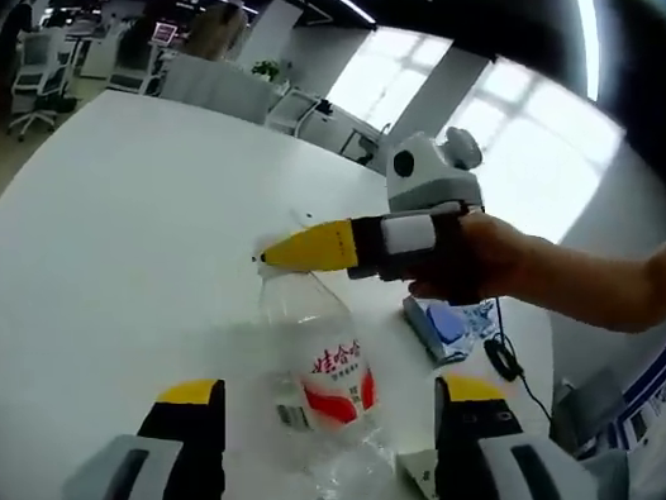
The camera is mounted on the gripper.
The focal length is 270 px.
Prompt: what depth is the table at (x=108, y=255) at
Measure in cm.
Response: 17.8 centimetres

Prompt: The table at (x=108, y=255) and the small paper cup at (x=424, y=476): distance? Measure in cm.
Response: 32.5 centimetres

Prompt: Which one is more in the foreground, the surface at (x=163, y=84) or the small paper cup at (x=424, y=476)?
Response: the small paper cup at (x=424, y=476)

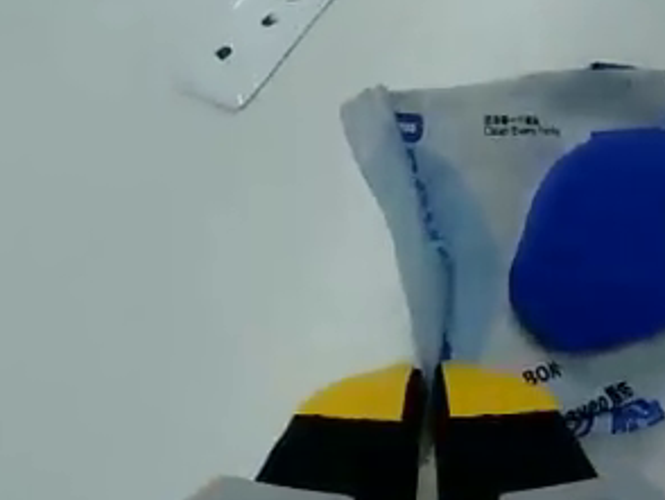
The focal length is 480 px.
Prompt: what depth is the white table at (x=30, y=207) at
Measure in cm.
Response: 24.2 centimetres

Prompt: The surface at (x=462, y=250) and the white table at (x=30, y=207): distance? Measure in cm.
Response: 24.3 centimetres

Prompt: Which one is more in the foreground, the surface at (x=195, y=10) or the surface at (x=462, y=250)?
Response: the surface at (x=462, y=250)

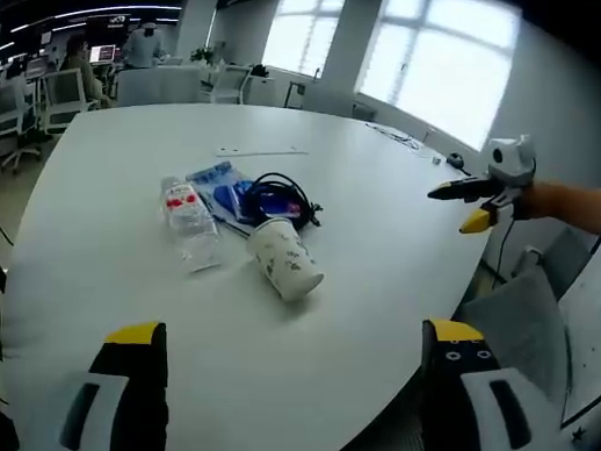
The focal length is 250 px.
Prompt: what depth is the surface at (x=108, y=295) at
Measure in cm.
Response: 20.7 centimetres

Prompt: The paper cup at (x=285, y=258) and the blue pouch at (x=221, y=191): distance? Measure in cm.
Response: 21.4 centimetres

Prompt: Which one is more in the foreground, the white table at (x=404, y=278) or the bottle at (x=190, y=223)?
Response: the bottle

